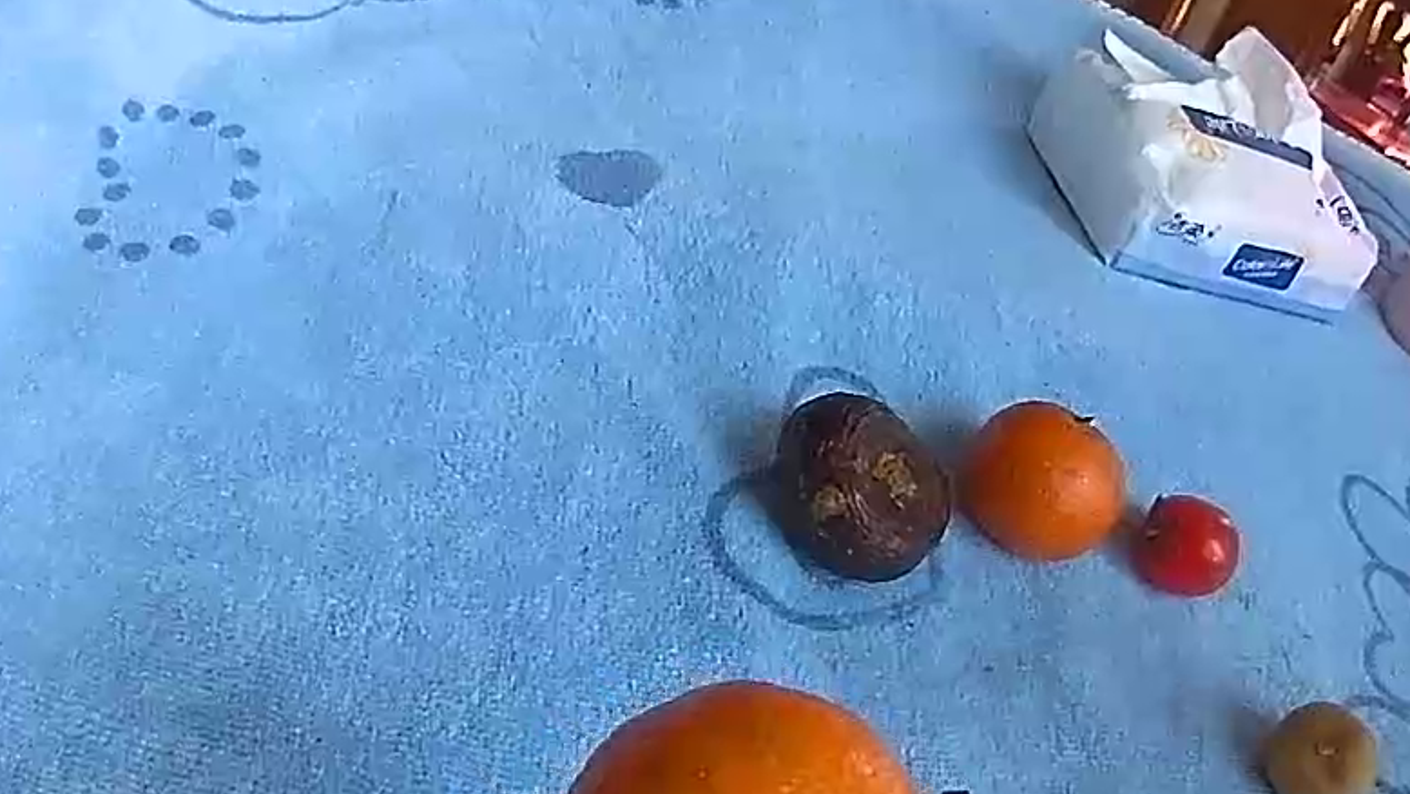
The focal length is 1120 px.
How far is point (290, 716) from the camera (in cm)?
18.2
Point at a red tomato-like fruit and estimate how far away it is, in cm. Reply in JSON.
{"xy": [1189, 546], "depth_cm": 26.3}
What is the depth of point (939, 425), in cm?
28.3
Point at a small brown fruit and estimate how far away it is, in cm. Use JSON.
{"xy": [1320, 755], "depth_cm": 22.8}
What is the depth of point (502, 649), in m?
0.204
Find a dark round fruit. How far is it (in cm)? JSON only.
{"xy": [858, 488], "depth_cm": 23.1}
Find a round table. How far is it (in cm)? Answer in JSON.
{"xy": [29, 434], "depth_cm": 19.2}
